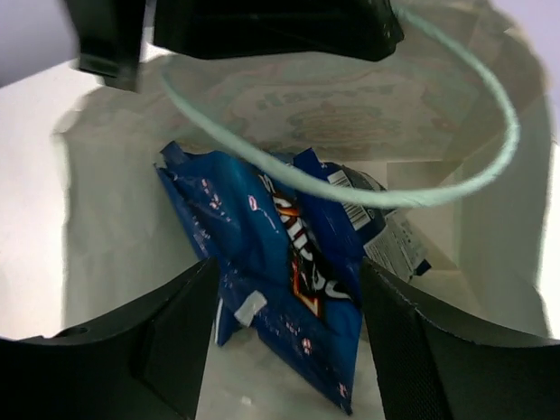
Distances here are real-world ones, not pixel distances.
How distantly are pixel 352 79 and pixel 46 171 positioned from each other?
42.7 centimetres

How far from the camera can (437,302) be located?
9.4 cm

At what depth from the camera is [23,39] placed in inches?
19.85

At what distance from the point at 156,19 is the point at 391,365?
0.115 metres

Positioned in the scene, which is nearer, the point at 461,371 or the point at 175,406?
the point at 461,371

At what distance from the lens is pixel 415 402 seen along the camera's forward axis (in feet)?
0.270

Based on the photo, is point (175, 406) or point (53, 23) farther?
point (53, 23)

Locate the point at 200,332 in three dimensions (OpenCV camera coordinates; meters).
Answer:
(-0.027, 0.041, 0.120)

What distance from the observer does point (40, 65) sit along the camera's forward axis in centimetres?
53.4

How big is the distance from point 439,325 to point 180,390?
7.2 centimetres

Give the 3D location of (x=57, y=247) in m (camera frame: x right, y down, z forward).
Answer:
(-0.256, 0.043, 0.411)

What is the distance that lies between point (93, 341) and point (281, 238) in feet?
0.475

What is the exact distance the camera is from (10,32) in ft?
1.621

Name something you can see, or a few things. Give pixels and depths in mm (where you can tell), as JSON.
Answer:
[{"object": "shiny blue foil snack packet", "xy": [265, 219], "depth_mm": 199}, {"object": "thin green rope handle", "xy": [373, 200]}]

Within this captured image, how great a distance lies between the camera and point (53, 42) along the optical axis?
52.1cm

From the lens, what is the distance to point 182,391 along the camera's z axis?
0.331ft

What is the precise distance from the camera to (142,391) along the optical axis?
2.94 inches

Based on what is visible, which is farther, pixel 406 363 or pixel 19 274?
pixel 19 274
